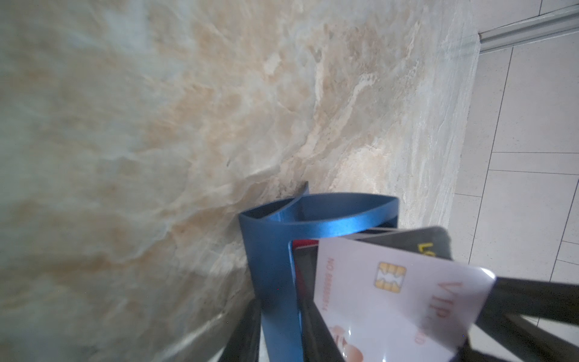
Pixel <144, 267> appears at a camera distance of 6.1 centimetres.
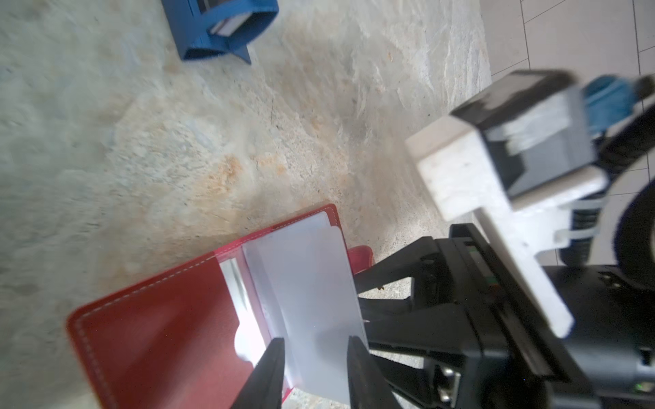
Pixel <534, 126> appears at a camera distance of 7.4 centimetres.
